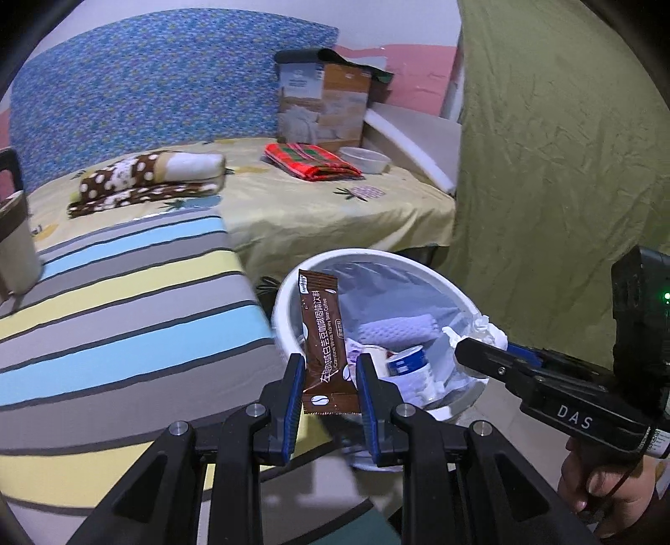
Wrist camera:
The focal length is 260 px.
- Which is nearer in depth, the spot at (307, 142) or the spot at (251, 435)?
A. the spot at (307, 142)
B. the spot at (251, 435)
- B.
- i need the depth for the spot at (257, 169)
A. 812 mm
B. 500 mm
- A.
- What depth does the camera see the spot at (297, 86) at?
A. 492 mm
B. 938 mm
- B.
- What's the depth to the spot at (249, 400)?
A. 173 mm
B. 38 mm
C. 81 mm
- A.
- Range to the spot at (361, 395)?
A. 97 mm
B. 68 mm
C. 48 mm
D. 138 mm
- A.
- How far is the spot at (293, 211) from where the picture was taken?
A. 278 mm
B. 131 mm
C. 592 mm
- C.
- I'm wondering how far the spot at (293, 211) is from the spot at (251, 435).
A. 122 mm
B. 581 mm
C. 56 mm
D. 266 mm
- B.
